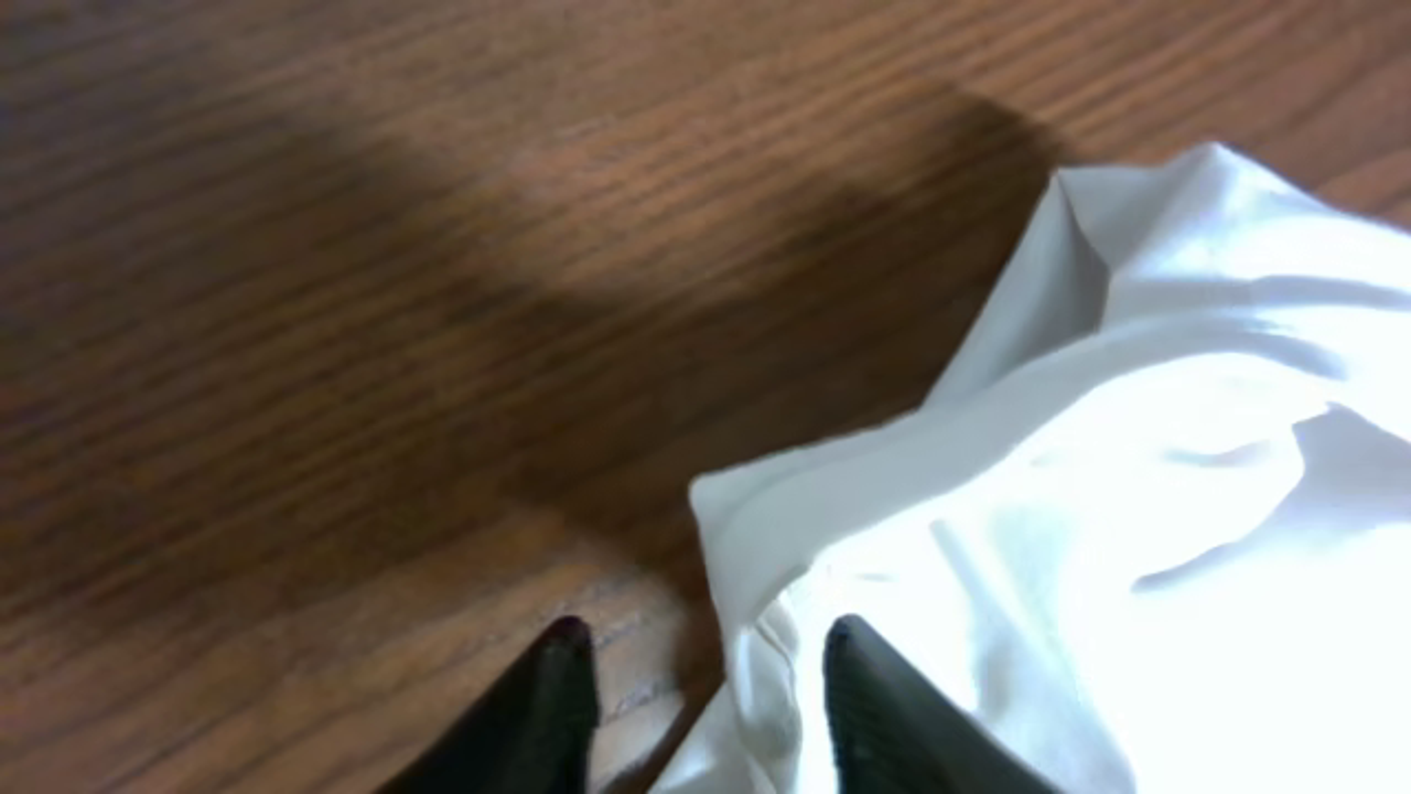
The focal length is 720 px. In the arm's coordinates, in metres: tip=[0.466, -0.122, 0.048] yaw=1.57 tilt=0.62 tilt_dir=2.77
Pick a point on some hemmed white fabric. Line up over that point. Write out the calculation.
Hemmed white fabric: pixel (1110, 537)
Going straight down, the gripper lands at: (639, 589)
Offset right in the image ≈ 0.051 m
Offset up in the image ≈ 0.015 m
Image right, in the arm's axes = (cos(yaw), sin(yaw)) = (cos(1.57), sin(1.57)) = (0.001, 1.000)
Image up, in the arm's axes = (-sin(yaw), cos(yaw)) = (-1.000, 0.001)
Move = offset right · image right + offset up · image up = 0.051 · (0.001, 1.000) + 0.015 · (-1.000, 0.001) = (-0.015, 0.051) m
Target = tip + move = (0.466, -0.122) + (-0.015, 0.051) = (0.451, -0.071) m
Distance to move = √((-0.015)² + 0.051²) = 0.053 m
Lined up before moving (within 0.02 m)? 0.053 ≥ 0.02, so no
